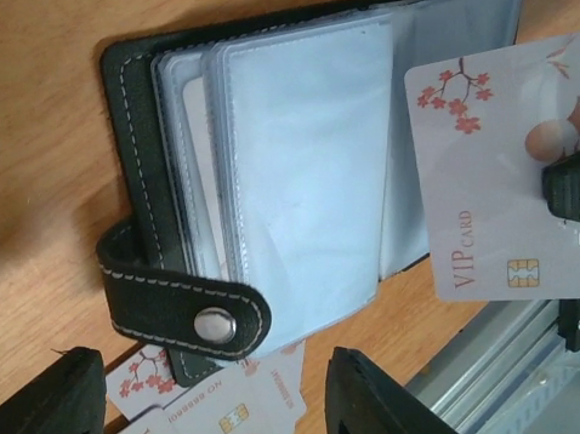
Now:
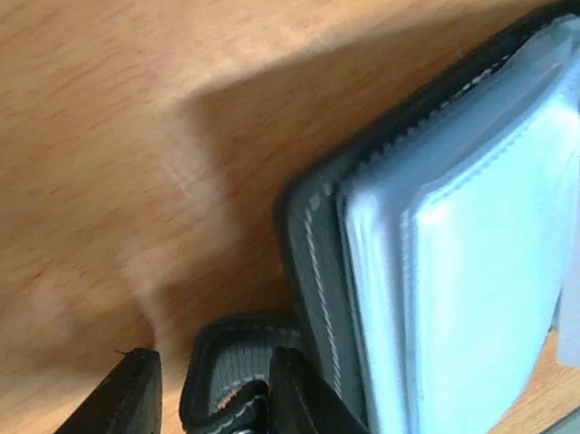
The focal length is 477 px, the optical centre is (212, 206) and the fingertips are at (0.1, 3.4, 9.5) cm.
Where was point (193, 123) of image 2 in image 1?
[39, 61]
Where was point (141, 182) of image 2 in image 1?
[1, 107]
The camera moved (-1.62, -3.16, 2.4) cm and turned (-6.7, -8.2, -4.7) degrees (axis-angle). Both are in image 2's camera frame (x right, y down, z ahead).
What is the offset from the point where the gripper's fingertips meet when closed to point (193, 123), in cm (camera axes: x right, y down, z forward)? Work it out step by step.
Same point in image 1: (39, 61)
Lens distortion: small
Corrected for the turn = (39, 61) rotated by (6.7, 8.2, 4.7) degrees = (122, -7)
Shift in y = -7 - 123 = -130 px
Pixels from centre = -7 - 206 = -213 px
Depth = (focal length * move down - pixels from centre * move ahead) / shift = (477 * (-3.16) - (-213) * 2.4) / (-130) = (-1507.32 - (-511.2)) / (-130) = -996.12 / (-130) = 7.7 cm
Right of the camera = (x - centre x) * depth / focal length = (193 - 212) * 7.7 / 477 = -0.3 cm
Down from the camera = (y - centre y) * depth / focal length = (123 - 206) * 7.7 / 477 = -1.3 cm
From the fingertips = (right, down, depth) - fingertips = (-0.3, -1.3, 7.7) - (0.1, 3.4, 9.5) = (-0.4, -4.7, -1.8) cm
Would closing now pinch that exact spot? no
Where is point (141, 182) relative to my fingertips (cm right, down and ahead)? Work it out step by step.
Same point in image 1: (1, 107)
Lens distortion: small
Corrected for the turn = (1, 107) rotated by (6.7, 8.2, 4.7) degrees = (84, 40)
Shift in y = 40 - 182 = -142 px
Pixels from centre = 40 - 206 = -166 px
Depth = (focal length * move down - pixels from centre * move ahead) / shift = (477 * (-3.16) - (-166) * 2.4) / (-142) = (-1507.32 - (-398.4)) / (-142) = -1108.92 / (-142) = 7.8 cm
Right of the camera = (x - centre x) * depth / focal length = (141 - 212) * 7.8 / 477 = -1.2 cm
Down from the camera = (y - centre y) * depth / focal length = (182 - 206) * 7.8 / 477 = -0.4 cm
From the fingertips = (right, down, depth) - fingertips = (-1.2, -0.4, 7.8) - (0.1, 3.4, 9.5) = (-1.3, -3.8, -1.7) cm
Would closing now pinch that exact spot? no
